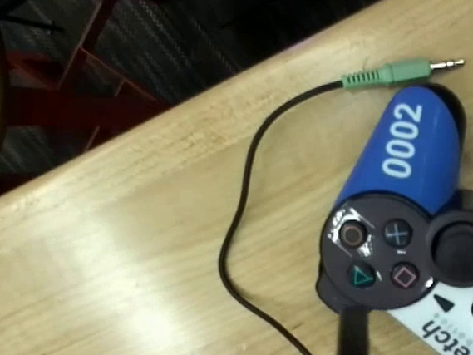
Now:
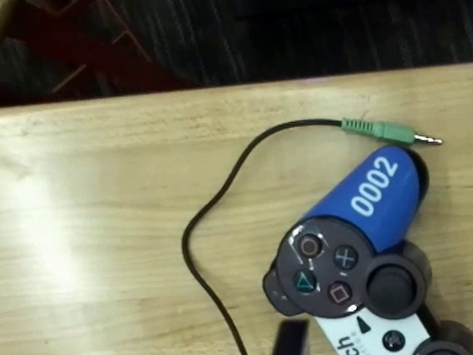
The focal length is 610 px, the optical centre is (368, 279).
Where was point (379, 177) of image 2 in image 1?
[405, 128]
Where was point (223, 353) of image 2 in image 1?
out of view
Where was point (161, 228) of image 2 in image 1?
[194, 267]
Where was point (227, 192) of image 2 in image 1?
[247, 205]
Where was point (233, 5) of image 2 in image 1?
[213, 16]
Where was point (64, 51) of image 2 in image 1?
[67, 120]
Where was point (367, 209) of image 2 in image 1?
[404, 170]
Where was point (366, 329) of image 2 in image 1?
[448, 306]
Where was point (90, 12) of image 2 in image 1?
[86, 74]
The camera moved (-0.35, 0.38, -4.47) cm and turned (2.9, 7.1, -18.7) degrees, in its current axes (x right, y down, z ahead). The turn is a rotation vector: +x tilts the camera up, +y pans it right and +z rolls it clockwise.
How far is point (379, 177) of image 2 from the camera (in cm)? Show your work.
Same point in image 1: (405, 128)
Lens distortion: small
Corrected for the turn = (405, 128) rotated by (-2.9, -7.1, 18.7) degrees = (371, 168)
Disparity in y = 168 − 177 = -9 px, too small to triangulate
Estimated depth ≈ 27.1 cm
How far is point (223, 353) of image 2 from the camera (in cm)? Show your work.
Same point in image 1: out of view, so can't triangulate
Estimated depth ≈ 33.2 cm
